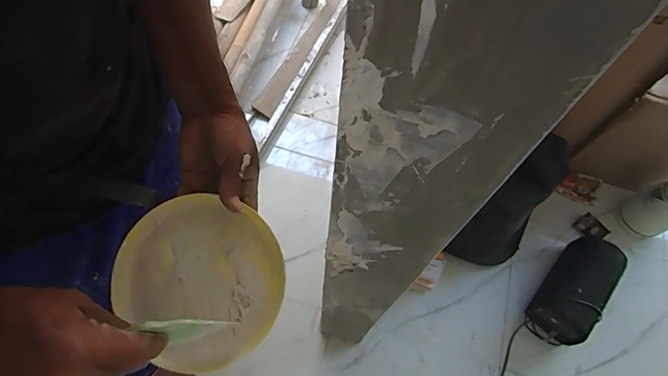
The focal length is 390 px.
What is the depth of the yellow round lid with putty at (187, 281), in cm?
42.0
